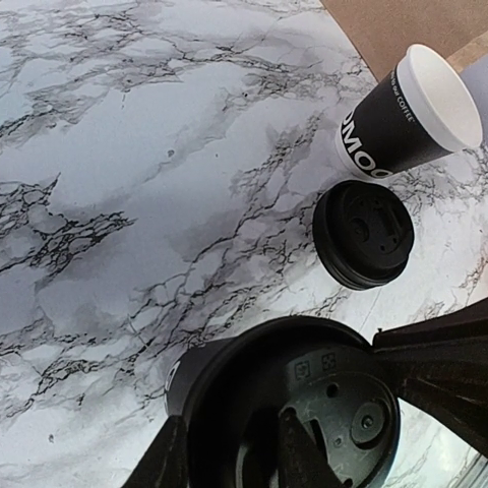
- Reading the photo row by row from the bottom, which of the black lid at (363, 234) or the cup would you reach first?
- the black lid
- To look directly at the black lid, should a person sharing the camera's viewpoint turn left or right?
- right
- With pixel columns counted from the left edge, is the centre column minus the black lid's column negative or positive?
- negative
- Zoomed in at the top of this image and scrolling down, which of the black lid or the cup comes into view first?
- the cup
